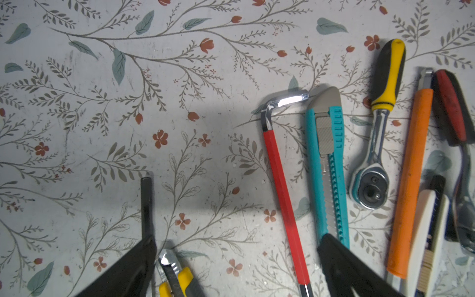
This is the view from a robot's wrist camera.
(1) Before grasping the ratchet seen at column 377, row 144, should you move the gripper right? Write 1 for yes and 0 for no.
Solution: 1
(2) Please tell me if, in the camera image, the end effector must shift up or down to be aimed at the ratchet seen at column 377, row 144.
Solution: Going by the hand-eye camera, the hand must shift toward the ratchet seen at column 377, row 144 up.
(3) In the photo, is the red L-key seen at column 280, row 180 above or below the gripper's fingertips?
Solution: In the photo, the red L-key seen at column 280, row 180 is above the gripper's fingertips.
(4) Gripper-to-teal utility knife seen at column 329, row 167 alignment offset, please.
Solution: To point right at the teal utility knife seen at column 329, row 167, I need to shift 0.085 m to the right and 0.005 m up.
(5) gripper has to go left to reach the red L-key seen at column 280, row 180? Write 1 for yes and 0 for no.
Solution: 0
